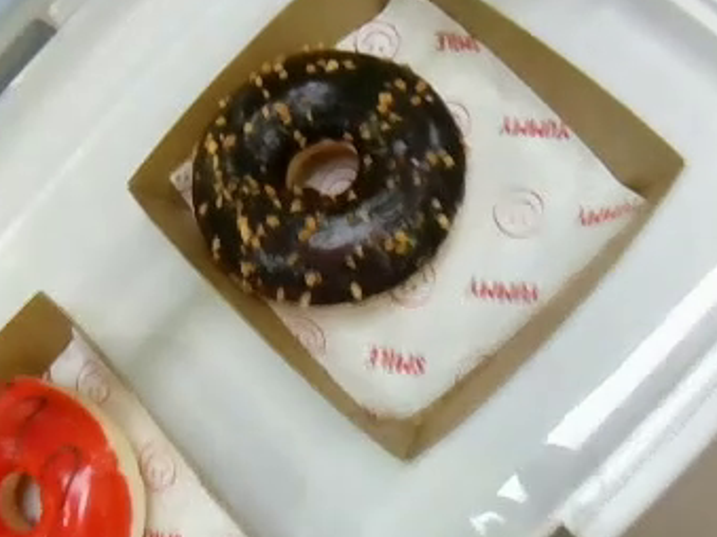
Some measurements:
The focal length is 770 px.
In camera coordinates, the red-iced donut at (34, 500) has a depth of 25 cm.
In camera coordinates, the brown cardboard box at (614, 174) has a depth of 25 cm.
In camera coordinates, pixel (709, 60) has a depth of 25 cm.
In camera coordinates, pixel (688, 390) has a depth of 22 cm.
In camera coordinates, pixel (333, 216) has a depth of 24 cm.
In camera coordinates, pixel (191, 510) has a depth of 26 cm.
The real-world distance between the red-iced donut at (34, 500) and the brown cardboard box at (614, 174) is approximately 23 cm.
